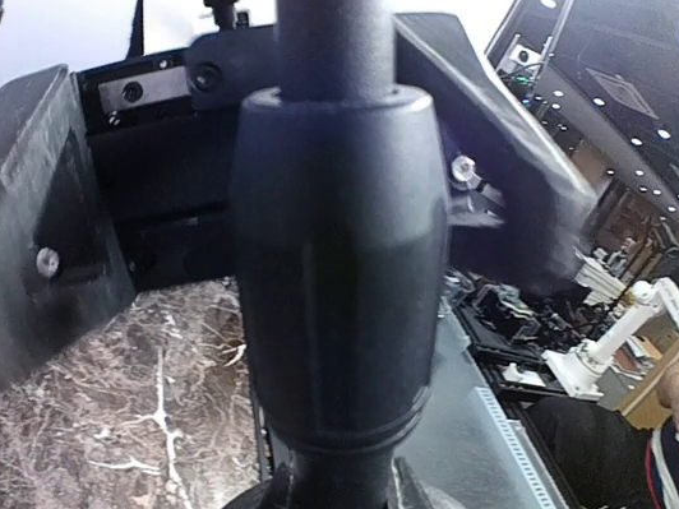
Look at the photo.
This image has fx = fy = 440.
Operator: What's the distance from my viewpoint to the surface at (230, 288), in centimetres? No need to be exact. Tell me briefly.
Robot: The camera is 68 cm from the surface at (230, 288).
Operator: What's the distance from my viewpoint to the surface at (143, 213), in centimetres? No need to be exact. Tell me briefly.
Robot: The camera is 11 cm from the surface at (143, 213).
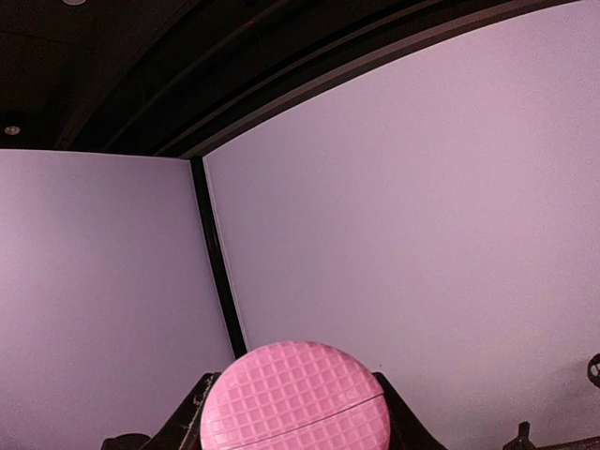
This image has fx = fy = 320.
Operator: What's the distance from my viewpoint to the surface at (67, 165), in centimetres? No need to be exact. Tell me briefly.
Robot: The camera is 63 cm from the surface at (67, 165).
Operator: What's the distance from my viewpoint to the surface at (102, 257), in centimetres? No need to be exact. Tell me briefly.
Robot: The camera is 67 cm from the surface at (102, 257).
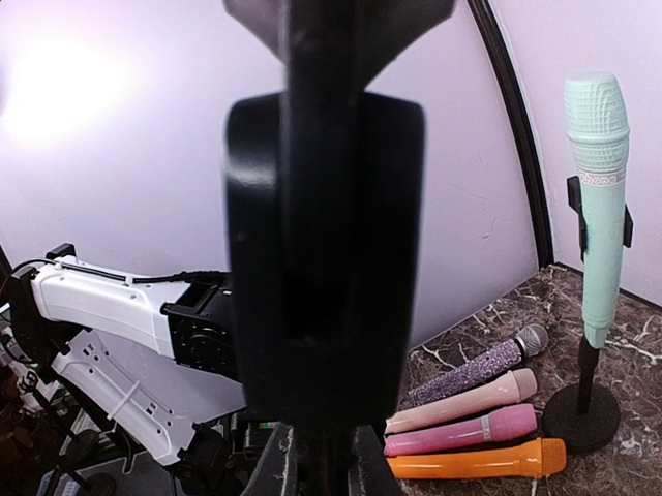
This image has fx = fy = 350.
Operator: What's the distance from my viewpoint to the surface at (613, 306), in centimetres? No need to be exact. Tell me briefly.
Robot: The camera is 22 cm from the surface at (613, 306).
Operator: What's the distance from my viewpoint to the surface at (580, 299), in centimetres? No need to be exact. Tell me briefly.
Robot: The camera is 53 cm from the surface at (580, 299).
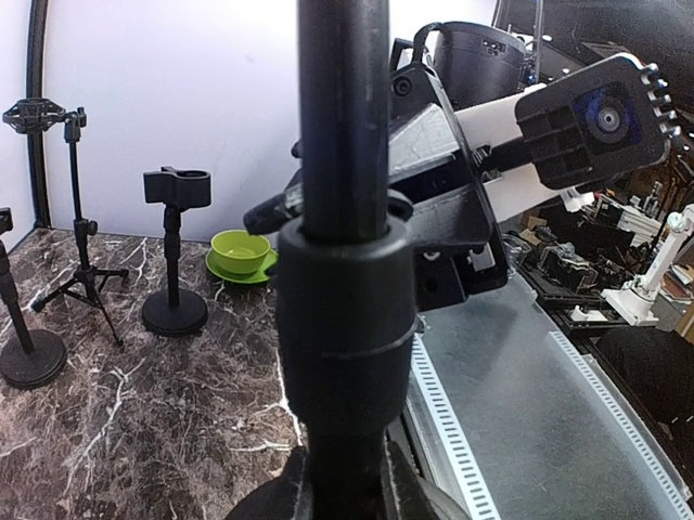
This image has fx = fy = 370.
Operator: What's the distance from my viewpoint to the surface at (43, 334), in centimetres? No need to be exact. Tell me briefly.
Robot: The camera is 42 cm from the surface at (43, 334).
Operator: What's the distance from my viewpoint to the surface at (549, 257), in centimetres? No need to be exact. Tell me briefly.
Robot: The camera is 295 cm from the surface at (549, 257).
